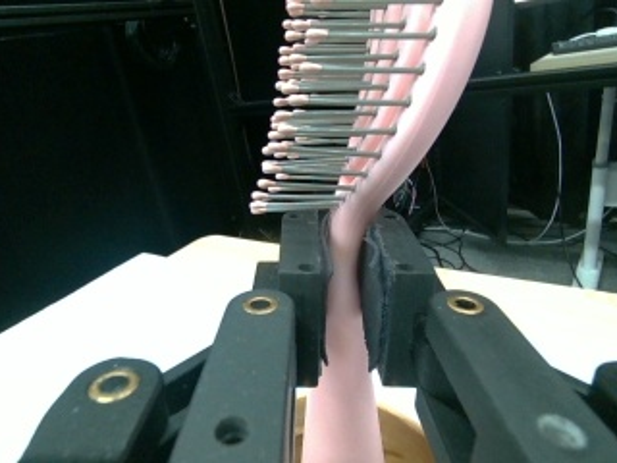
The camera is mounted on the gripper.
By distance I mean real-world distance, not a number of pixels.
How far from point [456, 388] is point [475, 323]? Roughly 11 mm.
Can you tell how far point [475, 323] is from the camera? Roughly 67 mm.
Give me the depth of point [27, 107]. Roughly 941 mm.
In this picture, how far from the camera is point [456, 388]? Roughly 62 mm.
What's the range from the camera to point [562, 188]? Roughly 1405 mm.
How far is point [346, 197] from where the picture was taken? Roughly 95 mm.
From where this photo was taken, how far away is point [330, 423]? Roughly 98 mm.
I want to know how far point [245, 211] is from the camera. Roughly 1404 mm.
